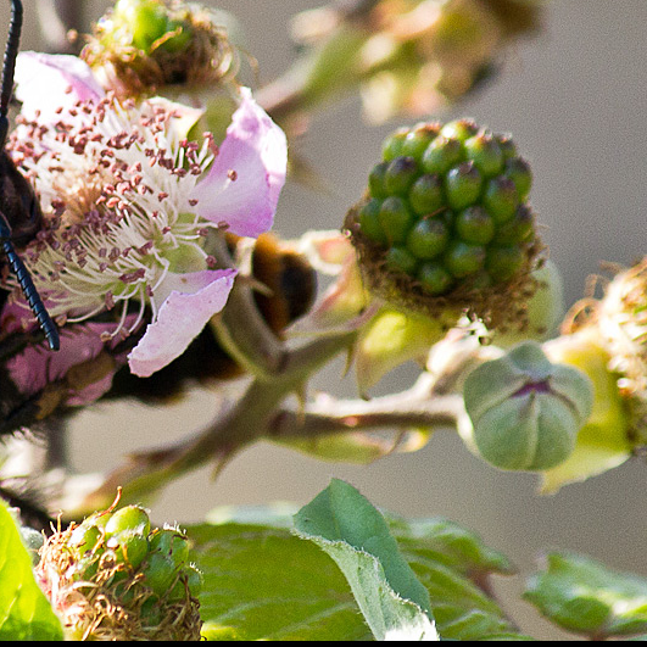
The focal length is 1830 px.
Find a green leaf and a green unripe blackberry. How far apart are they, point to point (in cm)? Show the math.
Green leaf: pixel (427, 561), depth ~ 12.2 cm
Green unripe blackberry: pixel (450, 223), depth ~ 11.2 cm
Gap across the image ~ 2.2 cm
Depth gap = 12.2 - 11.2 = 1.0 cm
Distance = sqrt(gap across the image**2 + depth gap**2) = sqrt(2.2**2 + 1.0**2) = 2.4 cm
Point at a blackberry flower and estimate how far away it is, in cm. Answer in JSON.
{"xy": [135, 207], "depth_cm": 11.5}
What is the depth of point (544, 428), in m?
0.115
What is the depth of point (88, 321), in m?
0.117
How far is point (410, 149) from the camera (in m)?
0.113
